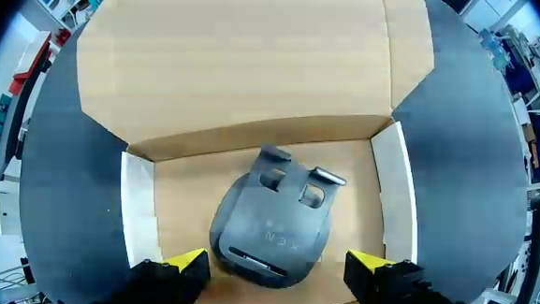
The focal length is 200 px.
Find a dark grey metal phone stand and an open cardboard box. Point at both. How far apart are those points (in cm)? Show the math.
Dark grey metal phone stand: at (271, 234), depth ~ 12.0 cm
Open cardboard box: at (391, 197), depth ~ 12.6 cm
Offset across the image ~ 8.9 cm
Depth offset = 12.6 - 12.0 = 0.6 cm
Total distance = sqrt(offset across the image**2 + depth offset**2) = sqrt(8.9**2 + 0.6**2) = 8.9 cm
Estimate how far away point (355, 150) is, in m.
0.147
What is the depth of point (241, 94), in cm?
10.3
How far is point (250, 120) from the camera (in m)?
0.112
